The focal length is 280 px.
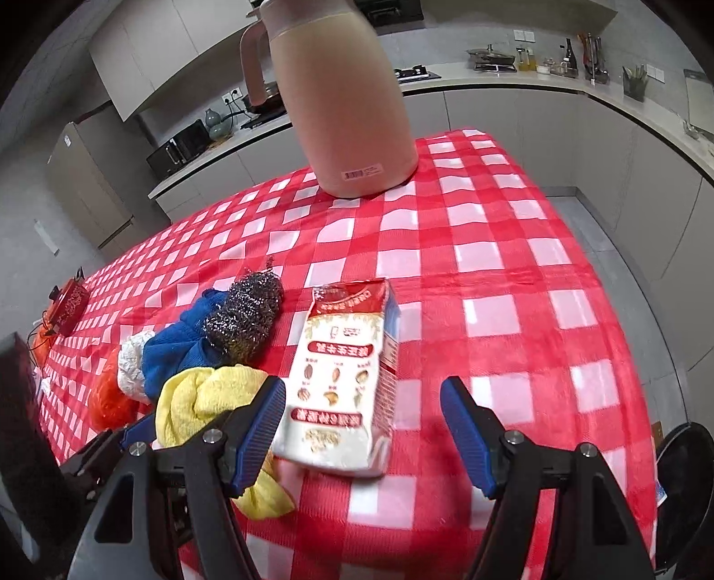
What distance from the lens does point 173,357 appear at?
17.2 cm

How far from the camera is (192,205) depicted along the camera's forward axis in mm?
1727

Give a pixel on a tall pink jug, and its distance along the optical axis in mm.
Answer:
(340, 95), 214 mm

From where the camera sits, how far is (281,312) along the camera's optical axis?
222 millimetres

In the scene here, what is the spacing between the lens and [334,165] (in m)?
0.276

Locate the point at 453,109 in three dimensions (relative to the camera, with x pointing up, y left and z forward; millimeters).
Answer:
(956, -497, 1173)

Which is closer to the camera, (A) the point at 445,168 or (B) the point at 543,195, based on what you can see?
(B) the point at 543,195

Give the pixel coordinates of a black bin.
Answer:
[684, 484]

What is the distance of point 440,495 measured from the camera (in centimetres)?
10.6

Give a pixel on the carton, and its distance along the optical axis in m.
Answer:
(345, 371), 0.137 m

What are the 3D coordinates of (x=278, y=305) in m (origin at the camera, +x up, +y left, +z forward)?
(-0.012, 0.062, 0.212)

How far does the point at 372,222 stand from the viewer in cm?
26.5

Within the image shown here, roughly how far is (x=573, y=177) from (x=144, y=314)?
2.129m

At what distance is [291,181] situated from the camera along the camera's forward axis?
408mm

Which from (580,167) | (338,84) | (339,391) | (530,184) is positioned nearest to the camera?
(339,391)

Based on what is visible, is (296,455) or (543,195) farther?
(543,195)

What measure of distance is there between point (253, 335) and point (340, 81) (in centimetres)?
23.3

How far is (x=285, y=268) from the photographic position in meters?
0.260

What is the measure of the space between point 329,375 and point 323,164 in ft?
0.772

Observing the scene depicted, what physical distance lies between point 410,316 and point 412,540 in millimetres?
139
